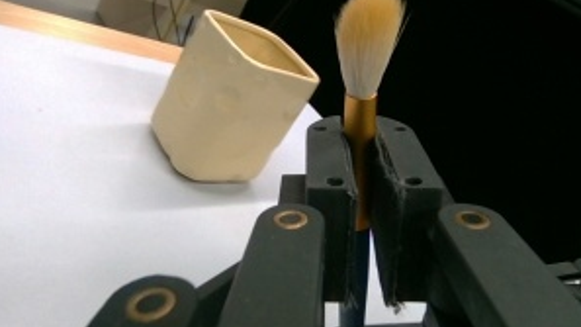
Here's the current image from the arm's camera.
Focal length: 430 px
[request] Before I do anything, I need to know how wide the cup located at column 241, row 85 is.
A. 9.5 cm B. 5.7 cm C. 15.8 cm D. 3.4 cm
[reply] A
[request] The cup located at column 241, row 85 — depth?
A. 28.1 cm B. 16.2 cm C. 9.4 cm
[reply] A
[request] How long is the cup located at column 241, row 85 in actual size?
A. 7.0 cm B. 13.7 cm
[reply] B
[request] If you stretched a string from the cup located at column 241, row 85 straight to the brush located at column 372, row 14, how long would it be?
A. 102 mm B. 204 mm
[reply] B
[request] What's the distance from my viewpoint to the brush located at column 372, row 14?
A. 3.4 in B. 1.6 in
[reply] A
